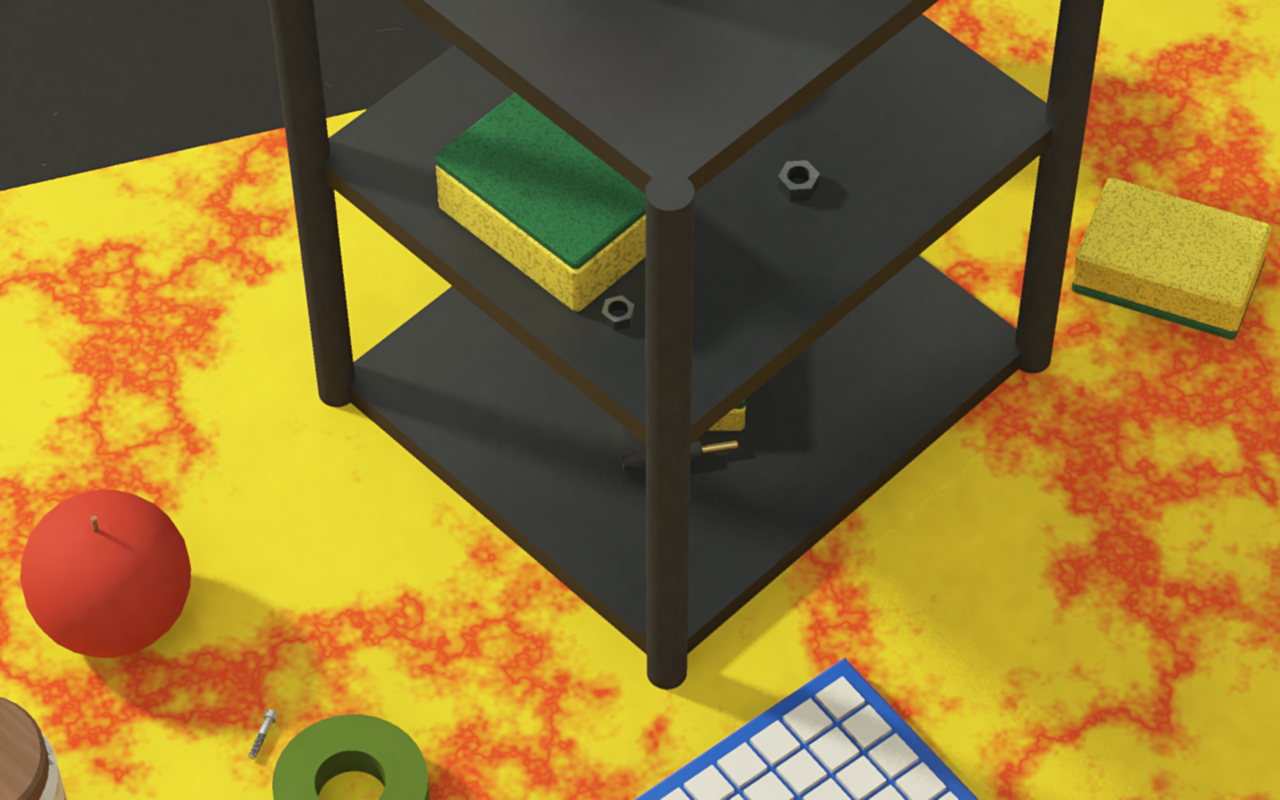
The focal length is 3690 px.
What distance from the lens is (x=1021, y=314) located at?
1.78 meters

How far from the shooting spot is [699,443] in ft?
5.76

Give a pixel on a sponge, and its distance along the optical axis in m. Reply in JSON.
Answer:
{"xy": [1171, 258], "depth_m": 1.811}

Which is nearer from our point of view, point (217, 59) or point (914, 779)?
point (914, 779)

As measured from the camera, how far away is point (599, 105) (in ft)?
4.74

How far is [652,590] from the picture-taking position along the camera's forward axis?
5.378ft

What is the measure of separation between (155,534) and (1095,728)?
43.8 centimetres

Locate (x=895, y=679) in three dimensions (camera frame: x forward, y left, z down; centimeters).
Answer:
(170.6, -11.8, 12.9)

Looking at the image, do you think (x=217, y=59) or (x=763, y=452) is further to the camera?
(x=217, y=59)

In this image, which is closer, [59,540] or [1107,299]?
[59,540]

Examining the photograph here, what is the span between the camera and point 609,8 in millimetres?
1475

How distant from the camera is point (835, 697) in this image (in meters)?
1.68

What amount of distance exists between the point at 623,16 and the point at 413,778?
38.3 centimetres

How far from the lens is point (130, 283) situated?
1.84 metres

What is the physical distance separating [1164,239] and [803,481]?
225 mm

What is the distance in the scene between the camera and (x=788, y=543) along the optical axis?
1734mm

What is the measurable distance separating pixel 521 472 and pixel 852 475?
15.8 centimetres

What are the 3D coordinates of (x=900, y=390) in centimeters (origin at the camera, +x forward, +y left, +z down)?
(178.5, -12.6, -0.5)
